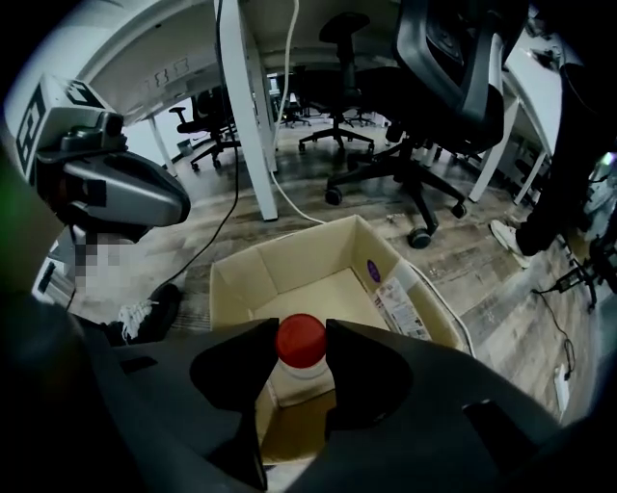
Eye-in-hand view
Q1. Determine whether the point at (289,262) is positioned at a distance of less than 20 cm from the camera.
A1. No

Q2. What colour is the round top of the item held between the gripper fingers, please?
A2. The round top is red.

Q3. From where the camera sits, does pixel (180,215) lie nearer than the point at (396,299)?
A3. Yes

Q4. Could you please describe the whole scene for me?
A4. This is a wide-angle view of an office floor, with desks and wheeled chairs in the background. In the foreground, dark gripper fingers hold an item with a round top above an open container. Parts of people's feet can be seen at the sides, and some cables run across the floor.

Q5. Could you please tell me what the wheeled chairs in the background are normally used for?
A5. Sitting at a desk.

